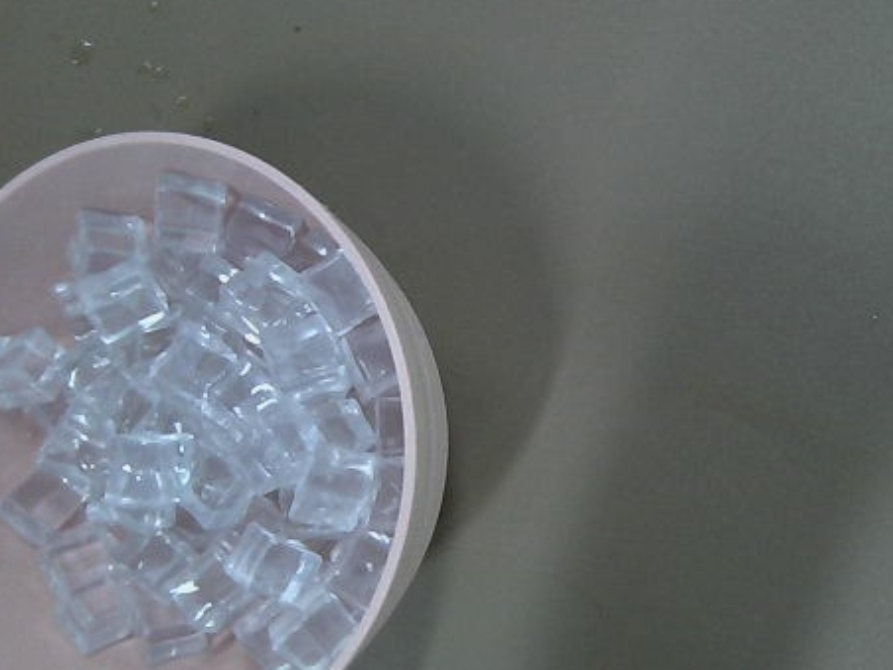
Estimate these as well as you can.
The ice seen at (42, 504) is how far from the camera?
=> 33.9 cm
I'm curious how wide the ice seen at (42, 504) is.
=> 2.6 cm
